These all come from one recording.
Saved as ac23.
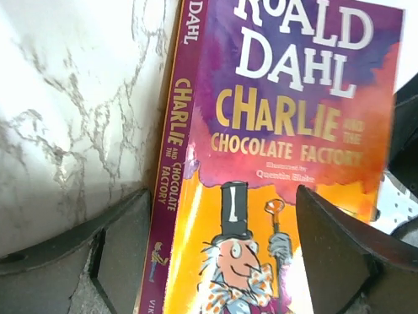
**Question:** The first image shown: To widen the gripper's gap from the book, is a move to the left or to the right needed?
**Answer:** Left.

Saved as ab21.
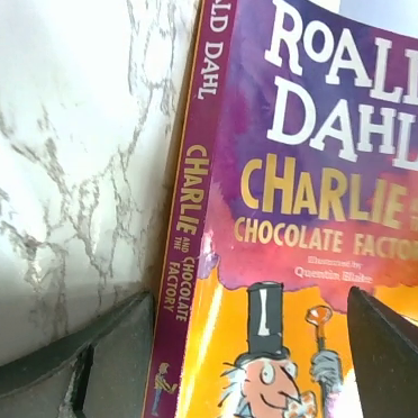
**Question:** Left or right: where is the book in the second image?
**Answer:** Right.

